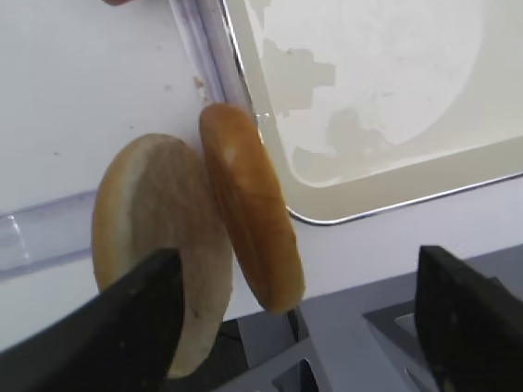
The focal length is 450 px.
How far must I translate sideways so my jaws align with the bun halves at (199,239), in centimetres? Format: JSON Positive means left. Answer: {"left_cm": 4.2}
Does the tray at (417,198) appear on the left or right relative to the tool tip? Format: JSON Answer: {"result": "right"}
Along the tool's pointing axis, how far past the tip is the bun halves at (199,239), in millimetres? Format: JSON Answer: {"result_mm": 69}
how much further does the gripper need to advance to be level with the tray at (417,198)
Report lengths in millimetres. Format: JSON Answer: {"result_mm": 105}
